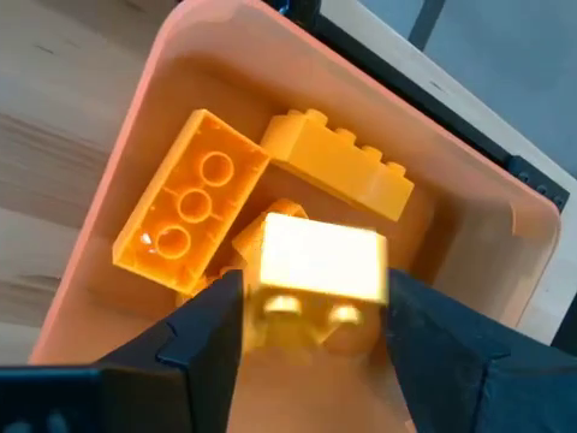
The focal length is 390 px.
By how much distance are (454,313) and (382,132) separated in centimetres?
9.5

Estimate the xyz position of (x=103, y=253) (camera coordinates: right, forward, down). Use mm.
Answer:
(-77, 161, 15)

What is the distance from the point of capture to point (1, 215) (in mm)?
147

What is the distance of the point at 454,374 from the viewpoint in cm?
6.9

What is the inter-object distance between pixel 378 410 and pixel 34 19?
10.62 inches

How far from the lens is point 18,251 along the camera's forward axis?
0.152m

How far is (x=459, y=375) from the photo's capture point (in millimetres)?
67

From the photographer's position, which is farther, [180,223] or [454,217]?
[454,217]

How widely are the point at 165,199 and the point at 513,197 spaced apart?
0.503 ft

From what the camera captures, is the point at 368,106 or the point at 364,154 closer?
the point at 368,106

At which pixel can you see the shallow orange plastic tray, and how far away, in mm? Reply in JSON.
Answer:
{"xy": [463, 168], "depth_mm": 172}

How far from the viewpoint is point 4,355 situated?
158 mm

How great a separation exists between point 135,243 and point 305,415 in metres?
0.154

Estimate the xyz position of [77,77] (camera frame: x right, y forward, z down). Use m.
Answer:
(-0.082, 0.148, -0.054)

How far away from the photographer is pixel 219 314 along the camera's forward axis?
77 millimetres

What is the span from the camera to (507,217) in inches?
7.79

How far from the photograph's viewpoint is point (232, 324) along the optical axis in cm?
8.6

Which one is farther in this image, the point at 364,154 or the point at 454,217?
the point at 454,217
